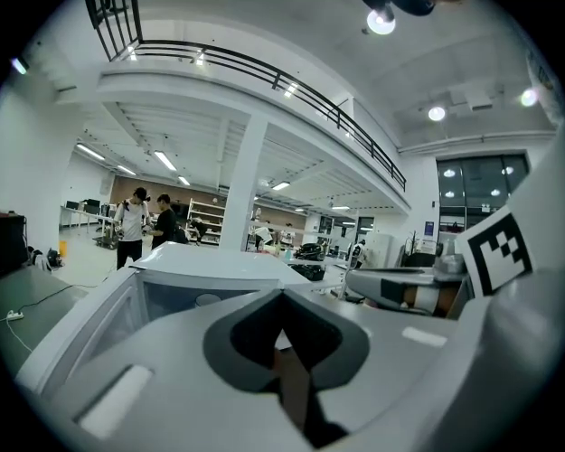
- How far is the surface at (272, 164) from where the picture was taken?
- about 2.98 meters
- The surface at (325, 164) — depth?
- about 2.36 meters
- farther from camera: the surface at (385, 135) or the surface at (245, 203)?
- the surface at (385, 135)
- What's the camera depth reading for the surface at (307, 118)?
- about 1.45 meters
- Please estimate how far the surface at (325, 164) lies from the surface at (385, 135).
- about 3.12 meters
